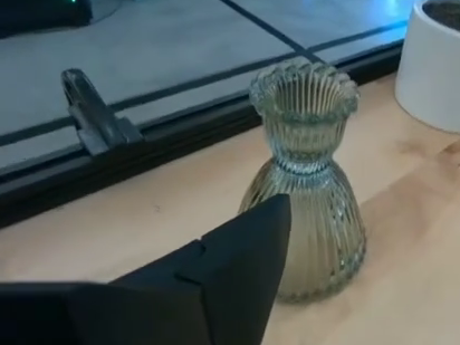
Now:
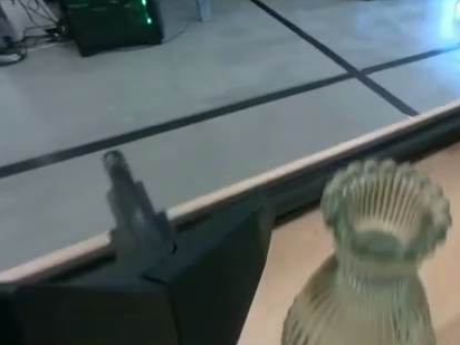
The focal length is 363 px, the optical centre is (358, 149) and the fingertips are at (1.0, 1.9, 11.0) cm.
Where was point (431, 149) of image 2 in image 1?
[363, 80]
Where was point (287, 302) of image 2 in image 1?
[236, 206]
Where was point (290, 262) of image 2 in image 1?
[231, 175]
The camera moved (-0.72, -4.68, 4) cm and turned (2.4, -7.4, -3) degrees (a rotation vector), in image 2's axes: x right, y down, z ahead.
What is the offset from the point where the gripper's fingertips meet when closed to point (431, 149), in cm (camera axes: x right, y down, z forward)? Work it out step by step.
In image 1: (363, 80)
Lens distortion: small
With the camera's turn undone = (363, 80) rotated by (-2.4, 7.4, 3) degrees = (413, 97)
Disparity in y = 97 - 149 = -52 px
Pixels from centre = 97 - 149 = -52 px
Depth = (focal length · move down - pixels from centre · move ahead) / disparity = (363 · (-4.68) - (-52) · 4) / (-52) = (-1698.84 - (-208)) / (-52) = -1490.84 / (-52) = 28.7 cm
Right of the camera = (x - centre x) · depth / focal length = (431 - 358) · 28.7 / 363 = 5.8 cm
Down from the camera = (y - centre y) · depth / focal length = (149 - 149) · 28.7 / 363 = 0.0 cm
Offset = (right, down, depth) - fingertips = (5.8, 0.0, 28.7) - (1.0, 1.9, 11.0) = (4.8, -1.9, 17.7) cm
If I closed now, would that point be between the fingertips? no
